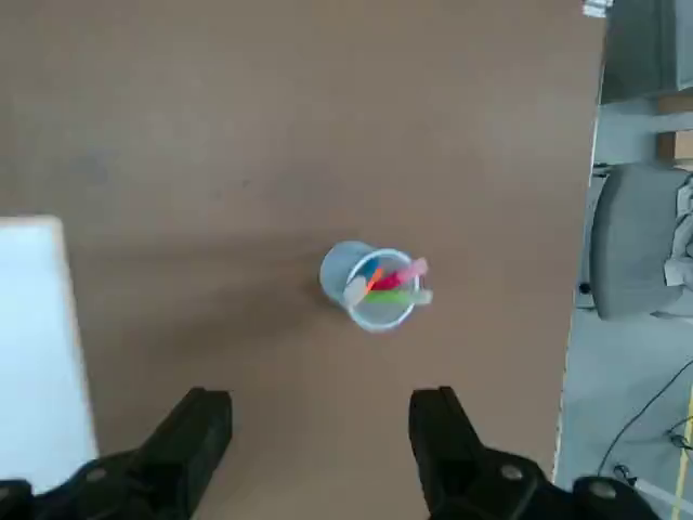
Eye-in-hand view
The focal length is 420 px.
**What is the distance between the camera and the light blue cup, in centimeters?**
48.7 centimeters.

